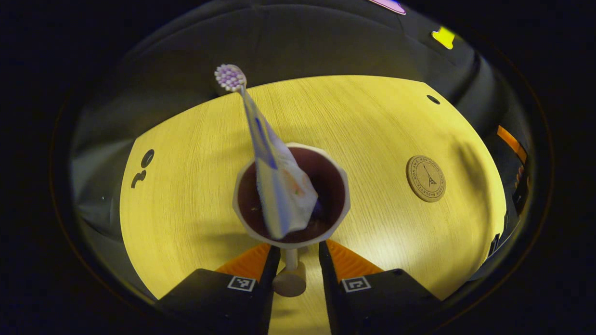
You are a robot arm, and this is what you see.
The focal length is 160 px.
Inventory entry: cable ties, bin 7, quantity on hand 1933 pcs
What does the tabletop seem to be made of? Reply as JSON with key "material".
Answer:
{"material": "wood"}
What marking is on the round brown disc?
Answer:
a dark tower-like design
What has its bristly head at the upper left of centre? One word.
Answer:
Toothbrush
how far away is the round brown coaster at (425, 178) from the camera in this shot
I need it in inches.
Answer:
7.6 inches
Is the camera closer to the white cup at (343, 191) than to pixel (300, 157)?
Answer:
Yes
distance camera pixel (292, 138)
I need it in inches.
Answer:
9.5 inches
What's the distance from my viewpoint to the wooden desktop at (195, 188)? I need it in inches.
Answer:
8.0 inches
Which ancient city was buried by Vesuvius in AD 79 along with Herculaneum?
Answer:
Pompeii
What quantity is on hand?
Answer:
There are 1933 pcs on hand.
